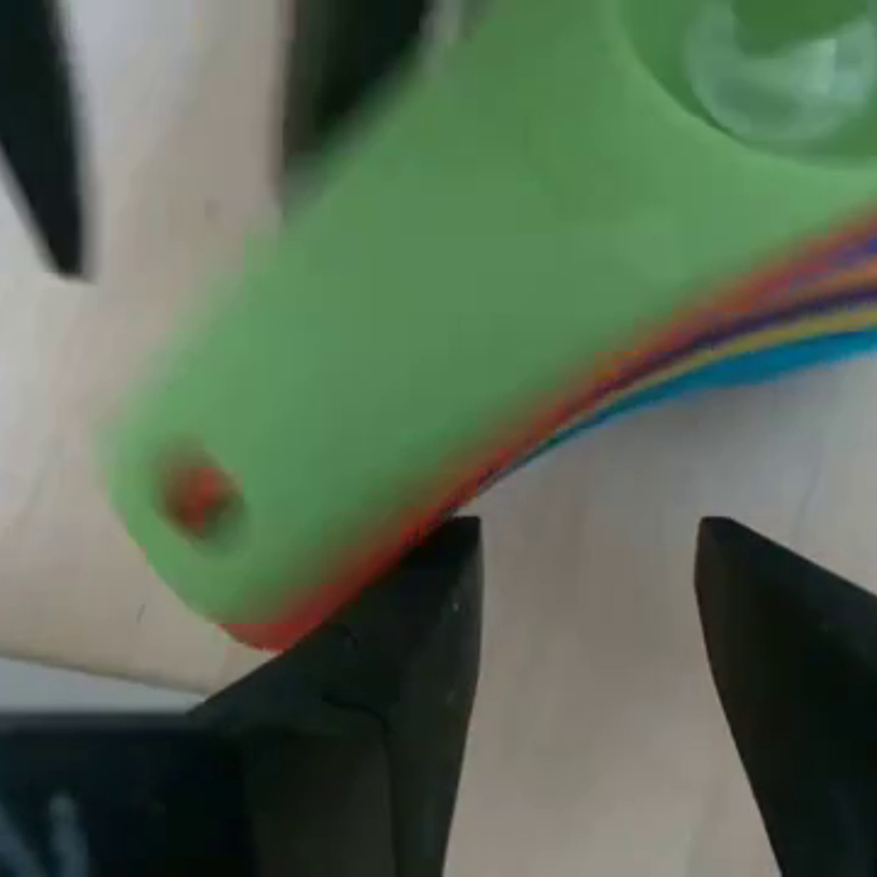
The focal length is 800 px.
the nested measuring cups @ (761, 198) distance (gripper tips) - 0.054 m
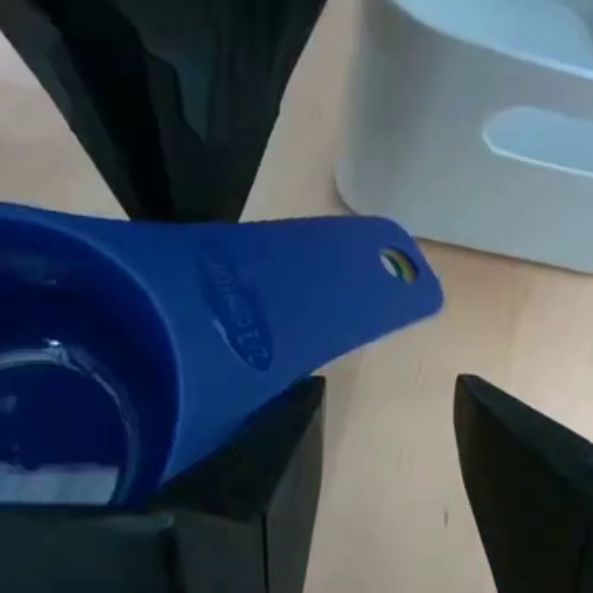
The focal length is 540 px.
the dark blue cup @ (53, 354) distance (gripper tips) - 0.072 m
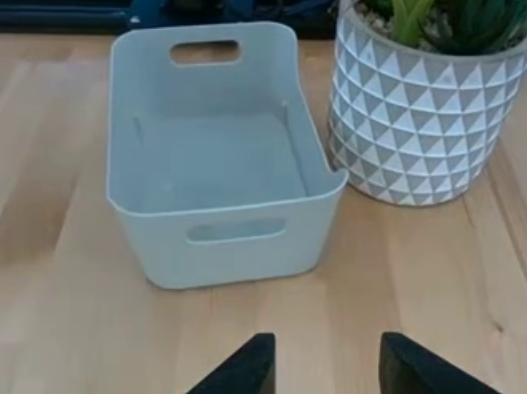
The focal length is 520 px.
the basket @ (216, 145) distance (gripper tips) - 0.346 m
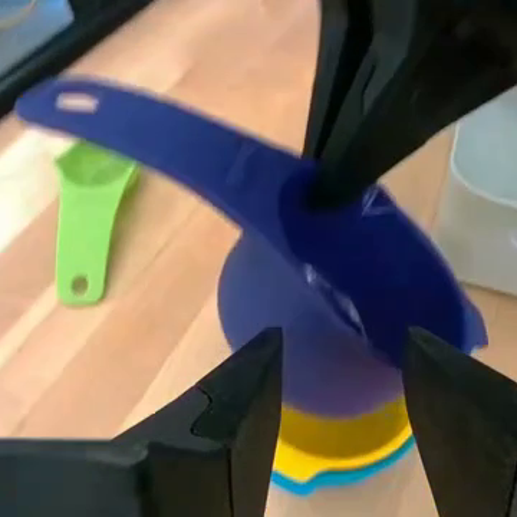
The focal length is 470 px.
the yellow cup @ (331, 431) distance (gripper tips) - 0.085 m
